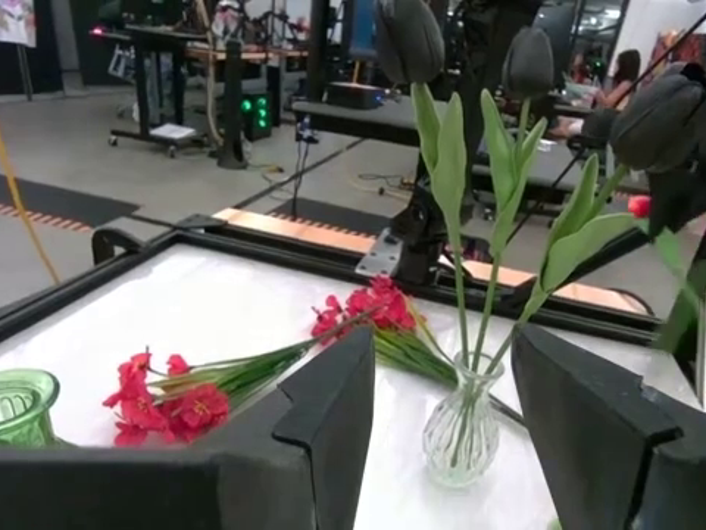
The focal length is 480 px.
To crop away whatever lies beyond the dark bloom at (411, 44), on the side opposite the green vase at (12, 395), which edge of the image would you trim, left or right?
right
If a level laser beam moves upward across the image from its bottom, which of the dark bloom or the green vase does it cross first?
the green vase
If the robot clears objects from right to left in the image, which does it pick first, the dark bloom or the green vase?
the dark bloom
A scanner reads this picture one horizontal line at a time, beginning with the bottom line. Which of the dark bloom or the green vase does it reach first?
the green vase
